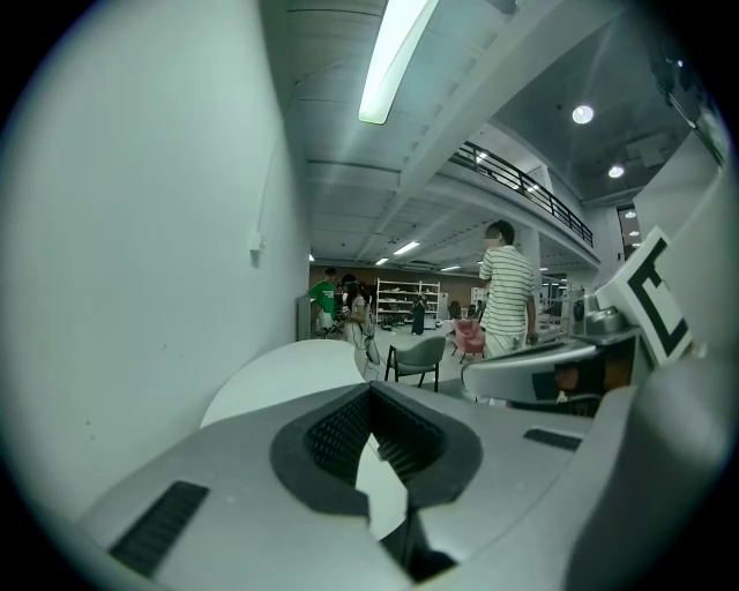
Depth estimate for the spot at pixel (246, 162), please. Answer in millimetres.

~530 mm

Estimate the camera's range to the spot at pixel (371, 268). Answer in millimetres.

~5311 mm

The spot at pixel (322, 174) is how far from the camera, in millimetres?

~1718 mm

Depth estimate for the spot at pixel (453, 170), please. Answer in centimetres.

~177.3 cm

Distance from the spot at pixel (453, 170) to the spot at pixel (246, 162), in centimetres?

~226.5 cm

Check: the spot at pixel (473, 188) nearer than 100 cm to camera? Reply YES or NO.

NO

